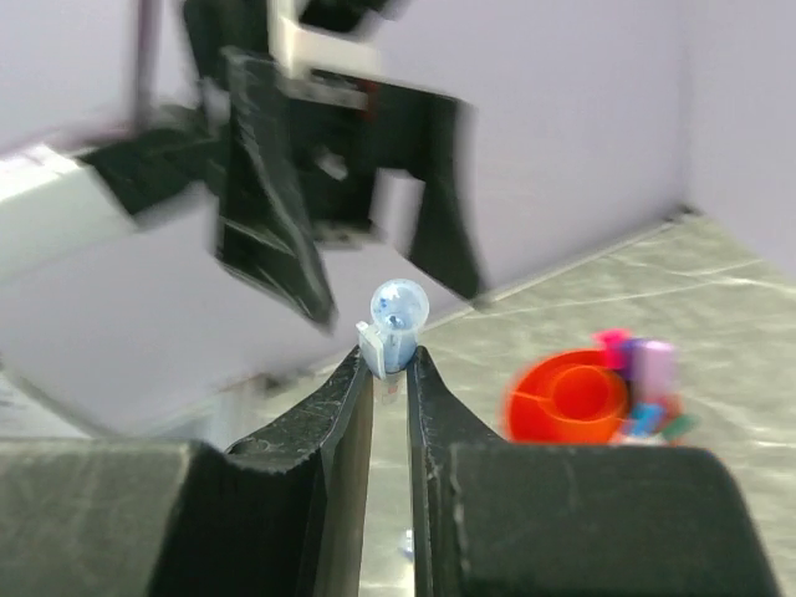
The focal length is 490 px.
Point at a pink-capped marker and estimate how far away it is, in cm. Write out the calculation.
Location: (612, 338)
Edges: (608, 329), (624, 366)
Apparent size = sqrt((624 - 608)**2 + (366 - 329)**2) = 40 px
Real size ~ 3.6 cm
Depth = focal length * real size / apparent size = 490 * 3.6 / 40 = 44.1 cm
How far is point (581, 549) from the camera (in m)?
0.03
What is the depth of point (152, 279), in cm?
67.0
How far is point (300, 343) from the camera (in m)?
0.78
